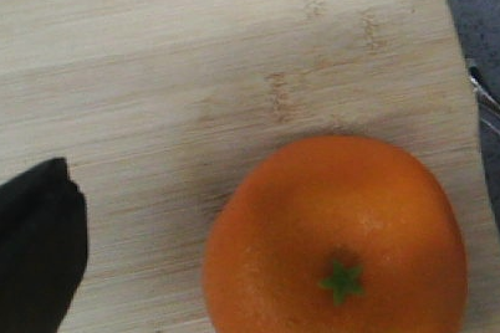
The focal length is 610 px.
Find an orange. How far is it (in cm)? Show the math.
Position in the image: (333, 266)
Endpoints: (203, 269), (465, 269)
Size in the image = 465 - 203 = 262 px
Real size ~ 7.1 cm
Depth = focal length * real size / size in the image = 610 * 7.1 / 262 = 16.5 cm
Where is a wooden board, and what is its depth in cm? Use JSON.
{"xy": [162, 76], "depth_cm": 22.4}
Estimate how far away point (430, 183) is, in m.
0.171
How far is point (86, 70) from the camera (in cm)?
22.4
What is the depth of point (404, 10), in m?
0.231
